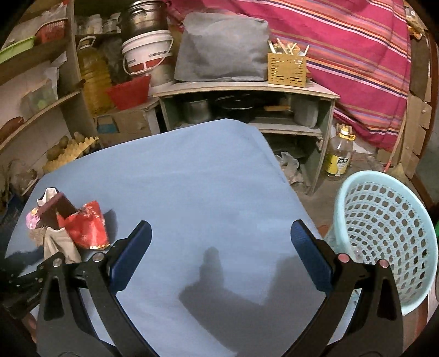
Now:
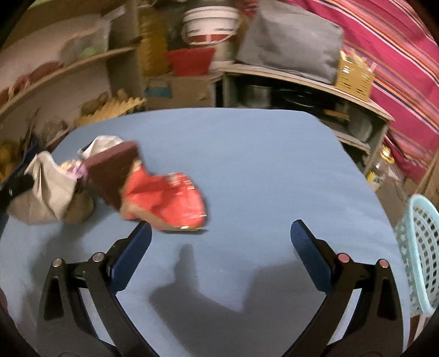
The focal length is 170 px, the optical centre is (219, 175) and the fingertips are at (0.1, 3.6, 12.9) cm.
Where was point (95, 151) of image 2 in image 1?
[47, 199]
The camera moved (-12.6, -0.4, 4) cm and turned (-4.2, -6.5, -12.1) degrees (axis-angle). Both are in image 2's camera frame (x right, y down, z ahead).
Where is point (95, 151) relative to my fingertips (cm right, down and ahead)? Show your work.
In image 1: (47, 199)
Lens distortion: too large to triangulate
Depth ≈ 16.2 cm
Right of the camera ≈ -14.8 cm
Down from the camera ≈ -2.9 cm
Offset = (right, down, depth) − fingertips = (-14.8, -2.9, 16.2) − (0.1, 3.6, 12.9) = (-14.9, -6.5, 3.3) cm
Between the fingers? no
